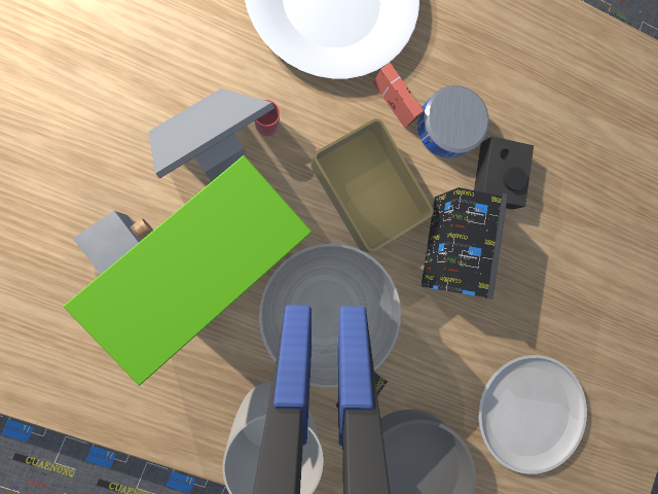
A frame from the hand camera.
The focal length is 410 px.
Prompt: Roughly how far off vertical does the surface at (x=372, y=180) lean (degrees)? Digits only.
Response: 90

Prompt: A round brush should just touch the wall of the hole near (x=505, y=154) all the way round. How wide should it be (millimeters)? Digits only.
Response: 15

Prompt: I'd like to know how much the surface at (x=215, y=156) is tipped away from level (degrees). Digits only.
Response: 1

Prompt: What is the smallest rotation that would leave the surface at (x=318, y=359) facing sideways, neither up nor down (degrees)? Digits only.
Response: 39

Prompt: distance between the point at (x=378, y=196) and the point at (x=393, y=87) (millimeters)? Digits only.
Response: 130

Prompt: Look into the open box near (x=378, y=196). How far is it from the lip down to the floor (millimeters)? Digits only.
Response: 35

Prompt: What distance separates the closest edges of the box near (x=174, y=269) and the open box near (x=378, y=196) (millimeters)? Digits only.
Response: 66

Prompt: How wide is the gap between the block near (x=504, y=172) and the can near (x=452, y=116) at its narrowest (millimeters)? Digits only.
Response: 9

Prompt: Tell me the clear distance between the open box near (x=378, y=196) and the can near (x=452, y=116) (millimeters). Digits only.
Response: 46

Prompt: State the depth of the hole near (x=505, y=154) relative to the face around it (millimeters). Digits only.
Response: 8

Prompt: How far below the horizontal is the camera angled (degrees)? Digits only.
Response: 82

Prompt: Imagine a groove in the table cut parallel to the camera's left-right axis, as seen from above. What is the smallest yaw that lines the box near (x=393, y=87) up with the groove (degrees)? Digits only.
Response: 53

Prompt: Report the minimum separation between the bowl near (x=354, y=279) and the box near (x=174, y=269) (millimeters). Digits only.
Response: 5

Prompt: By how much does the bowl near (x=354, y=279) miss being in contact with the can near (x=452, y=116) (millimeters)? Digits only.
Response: 168

